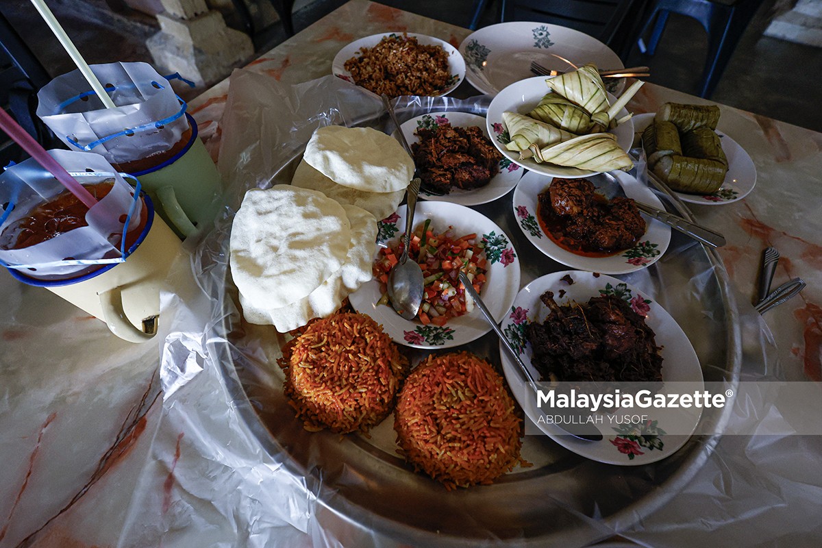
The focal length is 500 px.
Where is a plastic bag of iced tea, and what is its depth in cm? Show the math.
Location: (118, 125)
Edge pixels: (38, 105), (186, 122)
Size in pixels = sqrt((186 - 38)^2 + (122 - 105)^2) = 149 px
Actual size ≈ 13.9 cm
Depth = focal length * actual size / size in pixels = 500 * 13.9 / 149 = 46.6 cm
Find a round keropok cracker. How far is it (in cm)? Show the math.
Location: (330, 285)
Edge pixels: (275, 326), (375, 235)
Size in pixels = sqrt((375 - 275)^2 + (326 - 235)^2) = 135 px
Actual size ≈ 13.7 cm
Depth = focal length * actual size / size in pixels = 500 * 13.7 / 135 = 50.7 cm
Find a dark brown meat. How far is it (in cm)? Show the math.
Location: (594, 342)
Edge pixels: (527, 333), (658, 351)
Size in pixels = sqrt((658 - 527)^2 + (351 - 333)^2) = 132 px
Actual size ≈ 13.0 cm
Depth = focal length * actual size / size in pixels = 500 * 13.0 / 132 = 49.2 cm
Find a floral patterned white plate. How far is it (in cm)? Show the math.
Location: (673, 370)
Edge pixels: (529, 283), (679, 446)
Size in pixels = sqrt((679 - 529)^2 + (446 - 283)^2) = 222 px
Actual size ≈ 21.7 cm
Depth = focal length * actual size / size in pixels = 500 * 21.7 / 222 = 48.9 cm
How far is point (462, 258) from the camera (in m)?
0.568
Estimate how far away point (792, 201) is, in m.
0.689
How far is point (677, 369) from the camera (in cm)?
48.9
